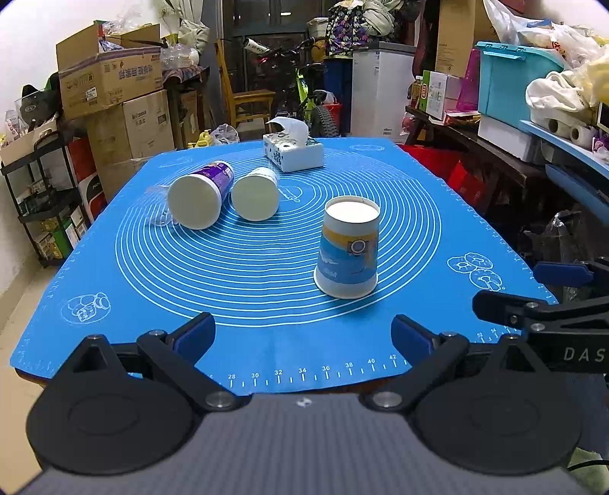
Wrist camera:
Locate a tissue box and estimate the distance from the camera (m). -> (295, 154), 0.521 m
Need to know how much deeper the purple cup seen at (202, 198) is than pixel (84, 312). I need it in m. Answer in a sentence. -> Seen from the camera, the purple cup seen at (202, 198) lies further off than pixel (84, 312) by about 0.108 m.
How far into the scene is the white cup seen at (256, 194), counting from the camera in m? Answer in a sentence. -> The picture puts the white cup seen at (256, 194) at a depth of 0.377 m.
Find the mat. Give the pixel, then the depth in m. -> (267, 267), 0.317 m
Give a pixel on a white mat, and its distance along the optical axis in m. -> I can't see the white mat here.
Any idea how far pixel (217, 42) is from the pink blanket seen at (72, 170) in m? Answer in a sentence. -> I can't tell, because I don't see any pink blanket.
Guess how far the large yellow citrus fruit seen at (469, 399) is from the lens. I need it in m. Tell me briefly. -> This photo doesn't show any large yellow citrus fruit.
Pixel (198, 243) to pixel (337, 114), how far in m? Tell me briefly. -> As the crow flies, pixel (198, 243) to pixel (337, 114) is 2.167 m.
